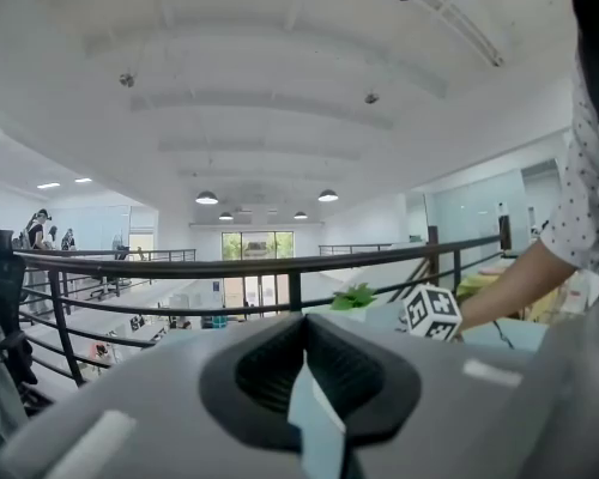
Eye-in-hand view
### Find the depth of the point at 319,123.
377.3 cm

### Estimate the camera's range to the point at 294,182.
659.0 cm

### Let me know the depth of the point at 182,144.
387.0 cm

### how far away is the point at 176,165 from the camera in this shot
475.5 cm

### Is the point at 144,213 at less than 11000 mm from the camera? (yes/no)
Yes

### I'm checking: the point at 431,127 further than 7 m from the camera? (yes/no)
No

